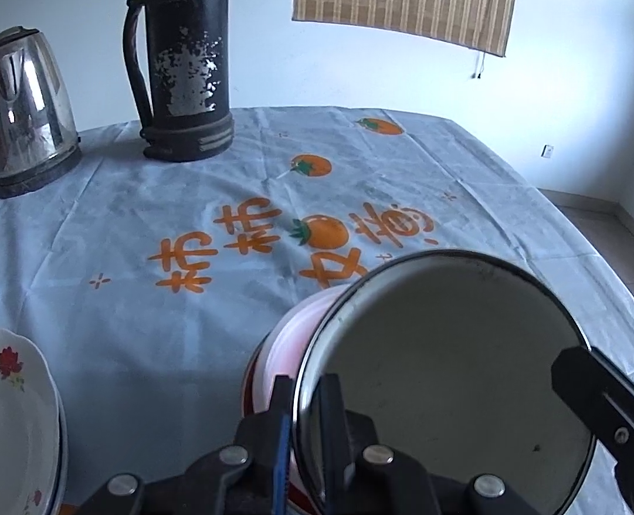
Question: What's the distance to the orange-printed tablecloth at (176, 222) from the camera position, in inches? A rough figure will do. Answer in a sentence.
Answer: From the lens, the orange-printed tablecloth at (176, 222) is about 14 in away.

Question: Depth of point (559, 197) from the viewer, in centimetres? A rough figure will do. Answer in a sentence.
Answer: From the viewpoint of this photo, point (559, 197) is 235 cm away.

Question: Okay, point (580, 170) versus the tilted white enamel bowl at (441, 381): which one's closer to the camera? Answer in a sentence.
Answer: Comparing how far point (580, 170) and the tilted white enamel bowl at (441, 381) are from the camera, the nearer is the tilted white enamel bowl at (441, 381).

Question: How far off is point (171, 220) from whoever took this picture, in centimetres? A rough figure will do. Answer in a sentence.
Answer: Point (171, 220) has a depth from the camera of 35 cm.

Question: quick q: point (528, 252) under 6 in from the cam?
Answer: nope

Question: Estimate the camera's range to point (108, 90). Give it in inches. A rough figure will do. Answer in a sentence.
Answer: The depth of point (108, 90) is 56 in.

